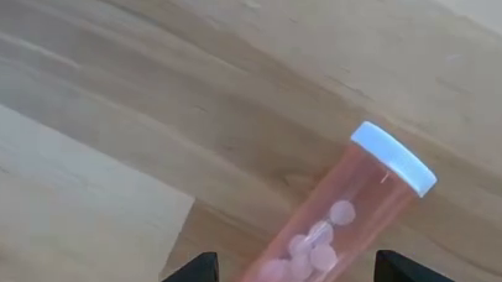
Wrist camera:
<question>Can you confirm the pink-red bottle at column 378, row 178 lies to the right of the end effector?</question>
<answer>Yes.</answer>
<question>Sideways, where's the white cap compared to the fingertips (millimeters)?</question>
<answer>Right by 24 millimeters.</answer>
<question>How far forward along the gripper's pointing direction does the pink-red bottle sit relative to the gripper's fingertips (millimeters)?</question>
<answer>Roughly 29 millimeters.</answer>
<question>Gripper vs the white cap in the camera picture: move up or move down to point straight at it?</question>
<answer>Up.</answer>
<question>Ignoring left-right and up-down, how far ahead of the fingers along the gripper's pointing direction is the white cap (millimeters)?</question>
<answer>Roughly 26 millimeters.</answer>
